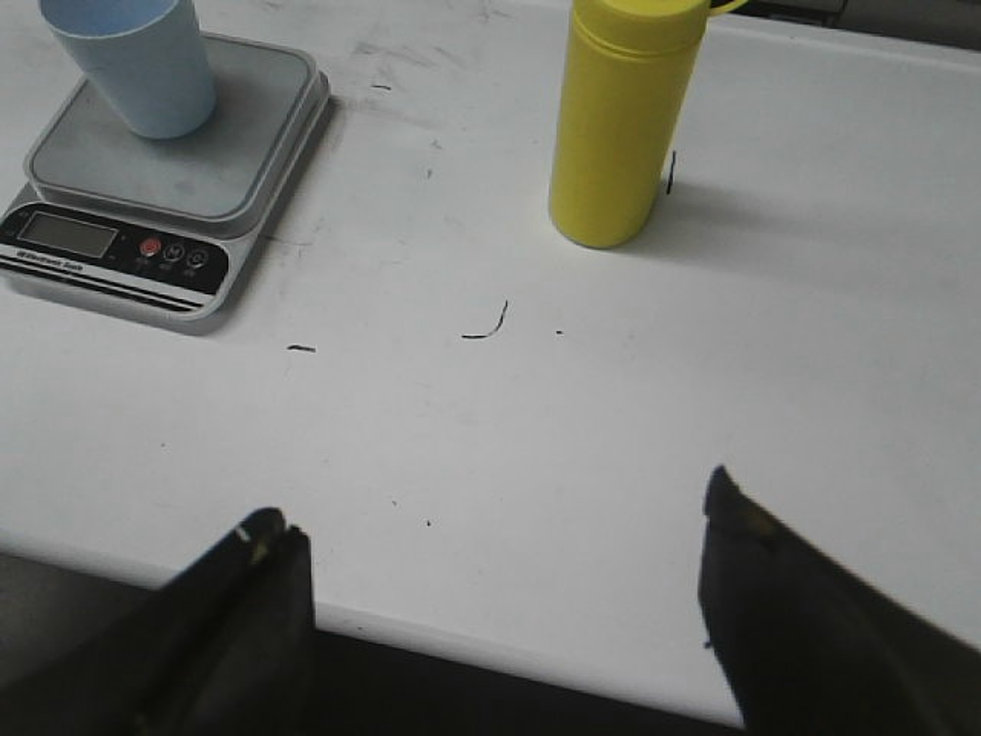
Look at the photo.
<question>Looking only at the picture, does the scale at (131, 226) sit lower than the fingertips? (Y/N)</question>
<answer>N.</answer>
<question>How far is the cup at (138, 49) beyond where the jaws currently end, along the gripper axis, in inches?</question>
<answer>Approx. 12.4 inches.</answer>
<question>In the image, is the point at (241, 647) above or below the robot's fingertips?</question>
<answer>Below.</answer>
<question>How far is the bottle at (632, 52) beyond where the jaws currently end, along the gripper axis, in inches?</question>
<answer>Approx. 10.5 inches.</answer>
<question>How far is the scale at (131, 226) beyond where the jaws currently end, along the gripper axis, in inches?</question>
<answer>Approx. 13.4 inches.</answer>
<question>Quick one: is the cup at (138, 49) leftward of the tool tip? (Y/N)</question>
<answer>Y.</answer>
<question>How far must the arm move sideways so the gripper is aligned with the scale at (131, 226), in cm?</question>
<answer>Left: 21.2 centimetres.</answer>
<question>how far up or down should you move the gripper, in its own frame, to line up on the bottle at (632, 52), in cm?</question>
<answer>Up: 7.6 centimetres.</answer>
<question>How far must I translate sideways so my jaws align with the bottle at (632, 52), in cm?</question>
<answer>Right: 6.1 centimetres.</answer>
